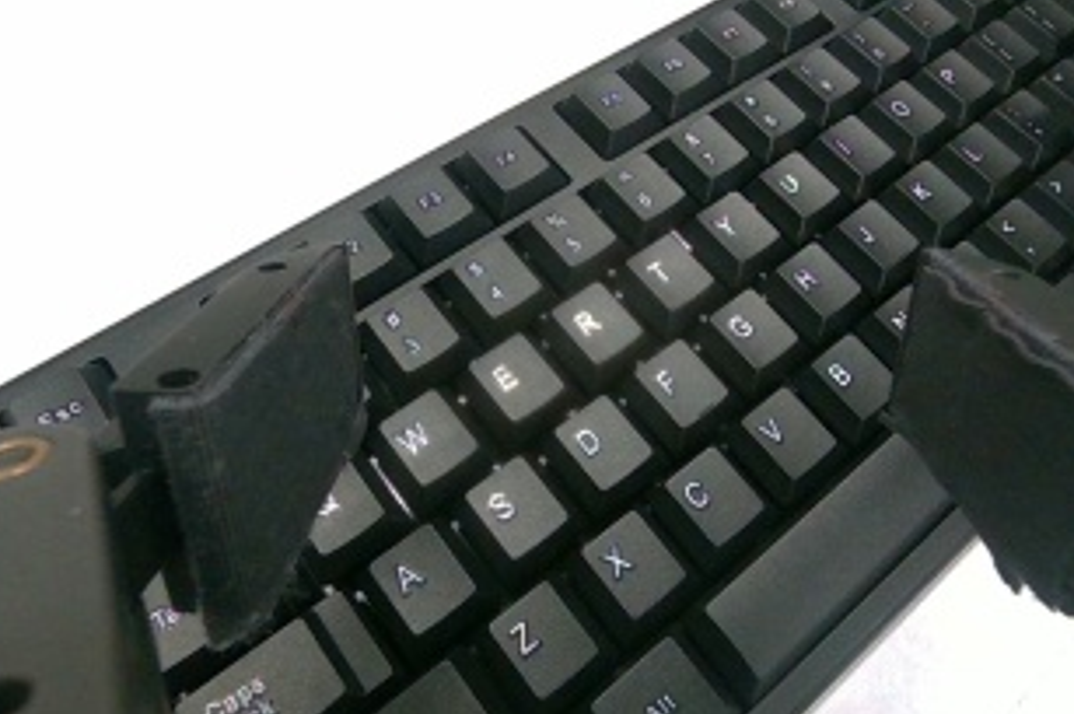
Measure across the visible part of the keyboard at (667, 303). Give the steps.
Real size ~ 12.9 cm
Opposite edges: (553, 93), (858, 652)
Apparent size = sqrt((858 - 553)**2 + (652 - 93)**2) = 637 px
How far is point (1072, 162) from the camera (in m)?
0.18
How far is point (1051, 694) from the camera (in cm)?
14.0
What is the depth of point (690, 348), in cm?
14.7
